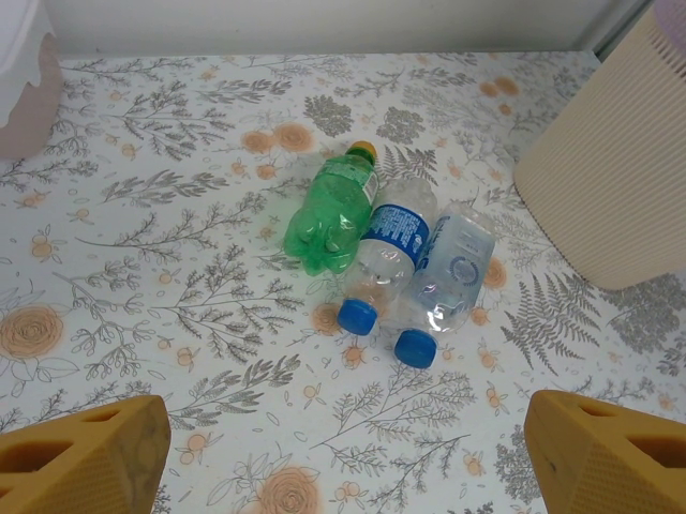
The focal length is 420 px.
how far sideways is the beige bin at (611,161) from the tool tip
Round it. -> 0.26 meters to the right
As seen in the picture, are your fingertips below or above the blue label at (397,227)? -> below
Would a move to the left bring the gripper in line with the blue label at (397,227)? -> no
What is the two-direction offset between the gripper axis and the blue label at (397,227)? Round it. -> 0.05 meters to the right / 0.06 meters down
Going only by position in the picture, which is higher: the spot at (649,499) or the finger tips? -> the finger tips
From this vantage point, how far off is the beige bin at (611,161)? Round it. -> 0.40 meters
